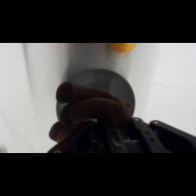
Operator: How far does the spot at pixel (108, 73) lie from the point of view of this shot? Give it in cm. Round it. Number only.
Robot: 22
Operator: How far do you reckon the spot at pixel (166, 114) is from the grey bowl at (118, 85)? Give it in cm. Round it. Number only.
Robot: 23
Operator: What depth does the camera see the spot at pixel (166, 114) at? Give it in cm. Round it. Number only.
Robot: 35
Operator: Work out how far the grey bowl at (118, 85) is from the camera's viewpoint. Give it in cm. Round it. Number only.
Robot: 24
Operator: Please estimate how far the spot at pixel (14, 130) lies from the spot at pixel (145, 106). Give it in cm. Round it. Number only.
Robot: 38
